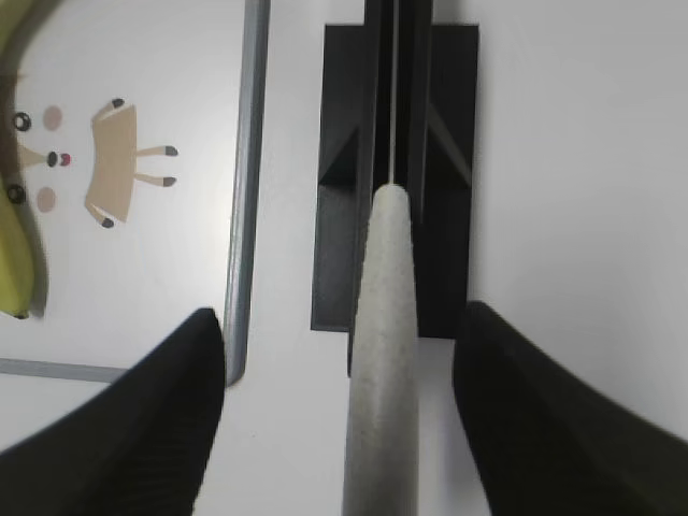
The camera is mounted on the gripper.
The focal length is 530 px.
**Question:** left or right for the banana @ x=17, y=276
**Answer:** Left.

**Question:** How far away from the viewer does the banana @ x=17, y=276 sit?
**Answer:** Around 26.2 cm.

